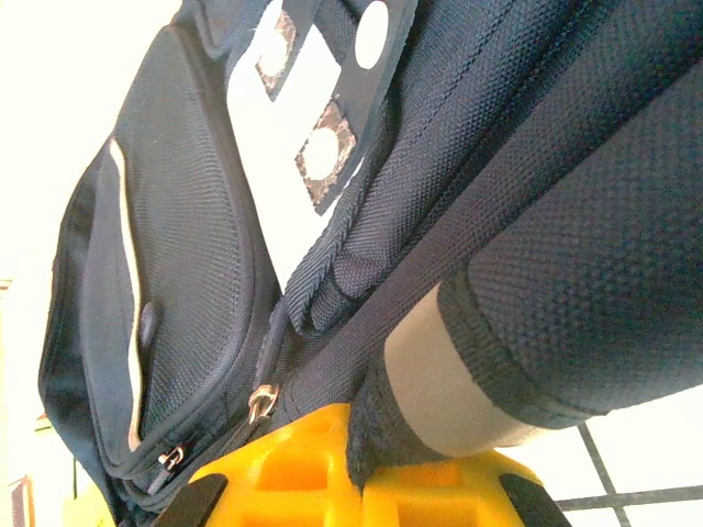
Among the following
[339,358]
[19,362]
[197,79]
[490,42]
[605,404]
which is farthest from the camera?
[19,362]

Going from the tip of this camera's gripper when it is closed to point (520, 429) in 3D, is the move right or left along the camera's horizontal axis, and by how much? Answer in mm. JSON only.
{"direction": "right", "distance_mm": 19}

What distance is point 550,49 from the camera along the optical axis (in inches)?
3.32

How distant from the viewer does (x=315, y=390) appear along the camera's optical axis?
0.367 feet

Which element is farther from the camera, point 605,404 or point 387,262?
point 387,262

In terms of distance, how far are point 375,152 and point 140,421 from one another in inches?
7.09

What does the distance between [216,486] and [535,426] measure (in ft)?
0.144

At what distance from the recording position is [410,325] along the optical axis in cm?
6.6

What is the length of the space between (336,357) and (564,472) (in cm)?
10.5

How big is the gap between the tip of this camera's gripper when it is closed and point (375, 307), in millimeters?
27

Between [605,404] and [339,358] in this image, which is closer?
[605,404]

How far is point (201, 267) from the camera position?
18.0 centimetres

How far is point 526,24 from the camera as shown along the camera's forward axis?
0.082 meters

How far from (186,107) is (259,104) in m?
0.061

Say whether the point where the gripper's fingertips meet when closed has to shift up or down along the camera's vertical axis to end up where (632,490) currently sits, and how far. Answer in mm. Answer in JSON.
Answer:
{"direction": "down", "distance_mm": 38}

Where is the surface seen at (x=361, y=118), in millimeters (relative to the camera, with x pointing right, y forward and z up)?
(3, 113, 39)

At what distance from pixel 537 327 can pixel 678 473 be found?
0.419 ft

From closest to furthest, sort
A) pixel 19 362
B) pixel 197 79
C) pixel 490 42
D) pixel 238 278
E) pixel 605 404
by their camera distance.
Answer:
pixel 605 404
pixel 490 42
pixel 238 278
pixel 197 79
pixel 19 362

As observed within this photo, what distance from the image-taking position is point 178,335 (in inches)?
7.43

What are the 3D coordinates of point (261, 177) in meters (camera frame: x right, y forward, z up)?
(-0.032, 0.154, 0.032)

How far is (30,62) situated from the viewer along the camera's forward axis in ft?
1.320

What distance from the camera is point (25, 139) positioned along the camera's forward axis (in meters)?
0.483

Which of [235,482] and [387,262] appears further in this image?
[387,262]

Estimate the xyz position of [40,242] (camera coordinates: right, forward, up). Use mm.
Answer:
(-432, 596, 36)

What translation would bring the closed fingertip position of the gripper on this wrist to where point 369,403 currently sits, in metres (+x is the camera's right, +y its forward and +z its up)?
(0.001, -0.026, 0.013)

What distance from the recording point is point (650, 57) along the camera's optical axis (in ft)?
0.222

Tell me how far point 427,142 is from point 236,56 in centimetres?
11.8
